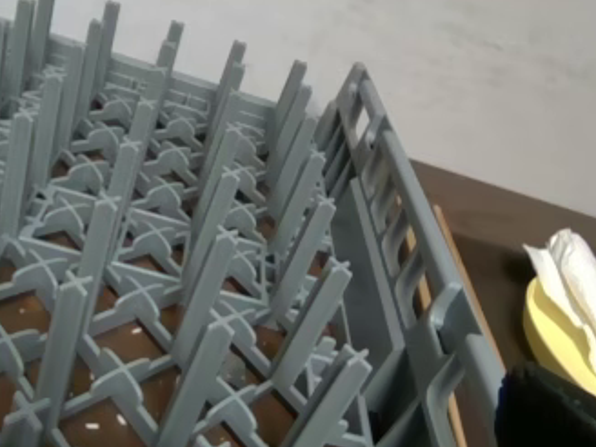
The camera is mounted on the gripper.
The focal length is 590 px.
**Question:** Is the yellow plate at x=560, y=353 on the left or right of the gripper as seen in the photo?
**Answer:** Right, no doubt.

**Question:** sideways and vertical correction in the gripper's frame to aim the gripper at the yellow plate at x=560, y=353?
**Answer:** Go 9.3 inches to the right and 8.3 inches down.

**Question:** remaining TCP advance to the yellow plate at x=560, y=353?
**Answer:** Still 9.7 inches.

